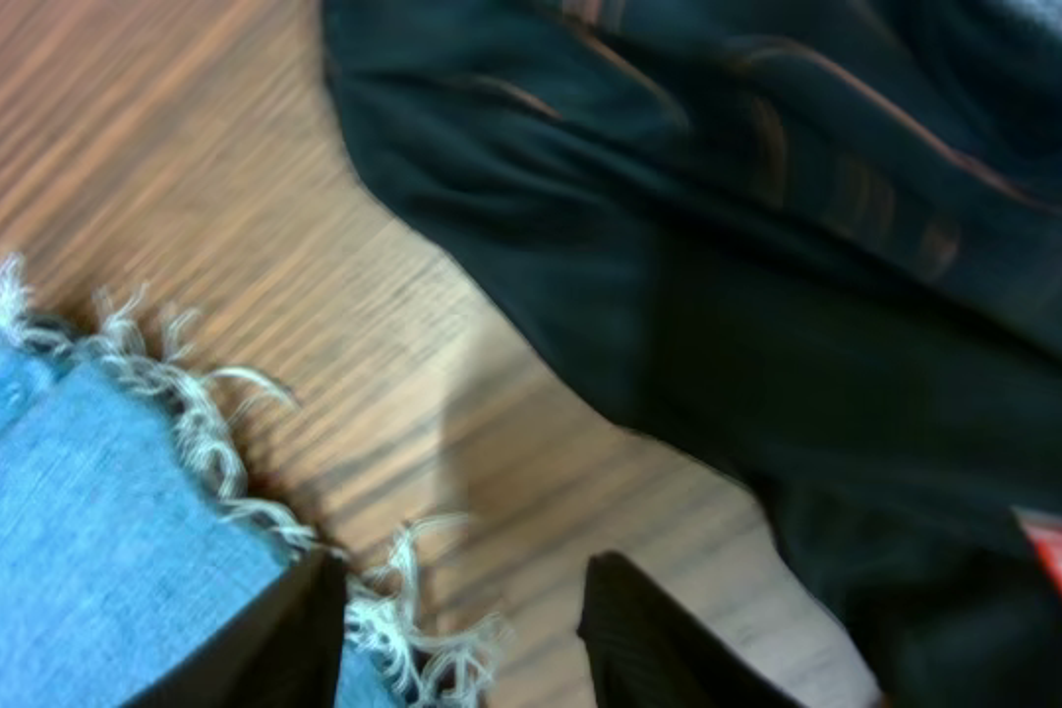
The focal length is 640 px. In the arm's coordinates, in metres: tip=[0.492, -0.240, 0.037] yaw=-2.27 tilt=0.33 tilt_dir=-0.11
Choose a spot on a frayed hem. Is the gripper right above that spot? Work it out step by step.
Frayed hem: at (461, 657)
Going straight down, the gripper lands at: (498, 487)
Offset right in the picture ~ -0.008 m
Offset up in the picture ~ -0.040 m
Picture right, in the arm's axes = (cos(yaw), sin(yaw)) = (cos(-2.27), sin(-2.27)) = (-0.644, -0.765)
Picture up, in the arm's axes = (-sin(yaw), cos(yaw)) = (0.765, -0.644)
Move = offset right * picture right + offset up * picture up = -0.008 * (-0.644, -0.765) + (-0.040) * (0.765, -0.644) = (-0.025, 0.032) m
Goal = tip + move = (0.492, -0.240) + (-0.025, 0.032) = (0.467, -0.208) m
Distance to move = sqrt((-0.025)**2 + 0.032**2) = 0.041 m
Lined up (within 0.02 m)? 0.041 >= 0.02, so no
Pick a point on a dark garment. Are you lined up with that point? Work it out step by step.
Dark garment: at (775, 252)
Going straight down, the gripper lands at: (498, 487)
Offset right in the picture ~ 0.046 m
Offset up in the picture ~ 0.049 m
Picture right, in the arm's axes = (cos(yaw), sin(yaw)) = (cos(-2.27), sin(-2.27)) = (-0.644, -0.765)
Picture up, in the arm's axes = (-sin(yaw), cos(yaw)) = (0.765, -0.644)
Move = offset right * picture right + offset up * picture up = 0.046 * (-0.644, -0.765) + 0.049 * (0.765, -0.644) = (0.008, -0.067) m
Goal = tip + move = (0.492, -0.240) + (0.008, -0.067) = (0.500, -0.307) m
Distance to move = sqrt(0.008**2 + (-0.067)**2) = 0.067 m
Lined up (within 0.02 m)? 0.067 >= 0.02, so no
